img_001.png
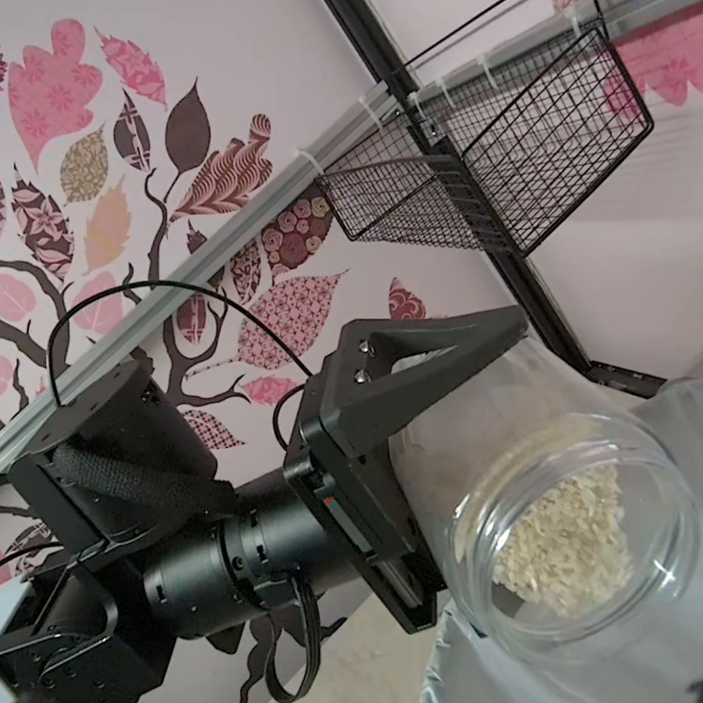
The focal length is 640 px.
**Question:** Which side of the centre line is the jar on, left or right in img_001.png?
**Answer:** Right.

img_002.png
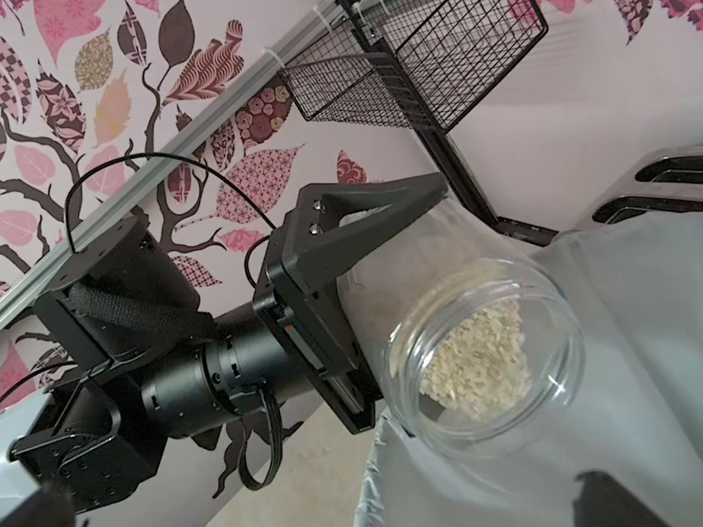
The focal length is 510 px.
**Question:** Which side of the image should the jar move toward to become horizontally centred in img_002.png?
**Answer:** Left.

